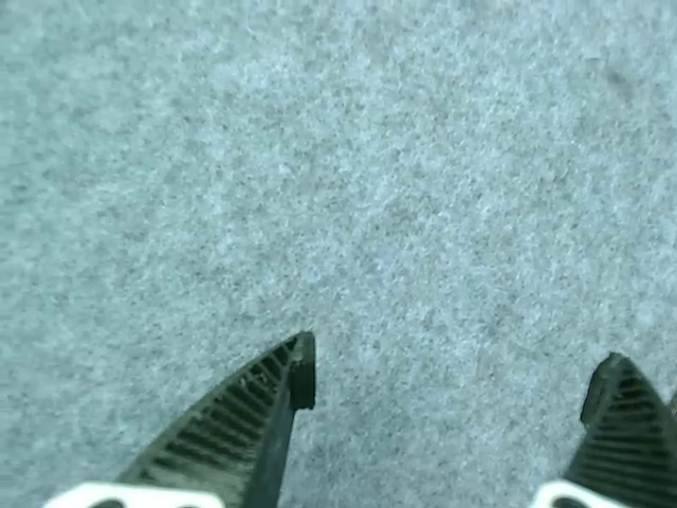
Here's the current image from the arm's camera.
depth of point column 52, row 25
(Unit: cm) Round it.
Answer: 15 centimeters.
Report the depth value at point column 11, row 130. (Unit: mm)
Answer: 145 millimeters.
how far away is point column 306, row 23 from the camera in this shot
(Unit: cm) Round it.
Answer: 17 centimeters.
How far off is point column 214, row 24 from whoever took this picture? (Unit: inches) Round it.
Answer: 6 inches.
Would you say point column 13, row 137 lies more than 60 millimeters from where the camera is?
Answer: Yes.
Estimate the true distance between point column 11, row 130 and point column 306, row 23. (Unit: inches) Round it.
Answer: 4 inches.
